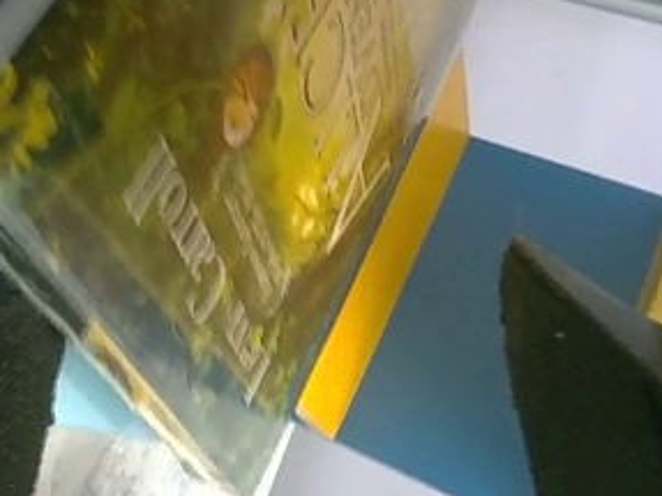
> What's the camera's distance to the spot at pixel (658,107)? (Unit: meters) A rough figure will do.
Maybe 0.90 metres.
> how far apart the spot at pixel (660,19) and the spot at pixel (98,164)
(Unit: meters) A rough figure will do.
Somewhere around 0.90 metres.
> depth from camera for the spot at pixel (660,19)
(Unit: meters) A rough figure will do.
Somewhere near 0.90 metres.
